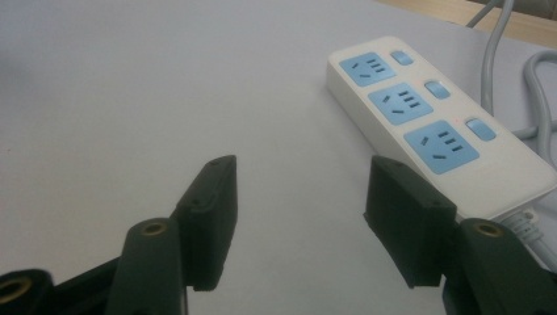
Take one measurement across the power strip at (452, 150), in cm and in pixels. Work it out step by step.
Physical size ≈ 16.5 cm
Edge pixels: (338, 51), (520, 208)
Size in the image = √((520 − 338)² + (208 − 51)²) = 240 px
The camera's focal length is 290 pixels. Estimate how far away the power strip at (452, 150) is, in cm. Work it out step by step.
Depth = focal length × physical size / size in the image = 290 × 16.5 / 240 = 19.9 cm
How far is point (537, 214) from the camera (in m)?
0.180
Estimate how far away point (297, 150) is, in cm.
22.1
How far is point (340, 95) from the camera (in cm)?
23.5
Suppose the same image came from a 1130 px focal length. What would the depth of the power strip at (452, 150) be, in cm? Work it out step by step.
Depth = focal length × physical size / size in the image = 1130 × 16.5 / 240 = 77.7 cm
